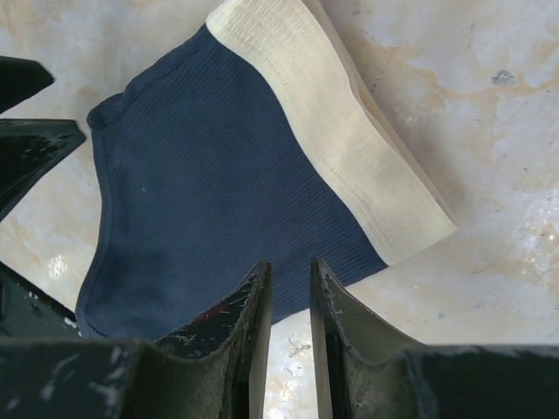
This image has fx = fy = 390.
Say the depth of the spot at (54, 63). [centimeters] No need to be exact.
Roughly 26 centimeters from the viewpoint.
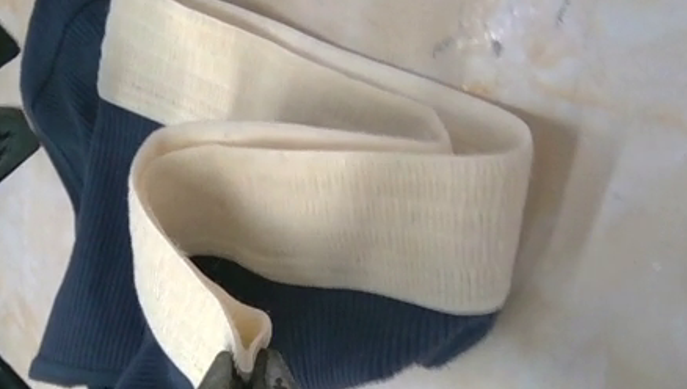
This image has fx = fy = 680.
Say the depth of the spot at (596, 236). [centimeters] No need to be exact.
Roughly 14 centimeters from the viewpoint.
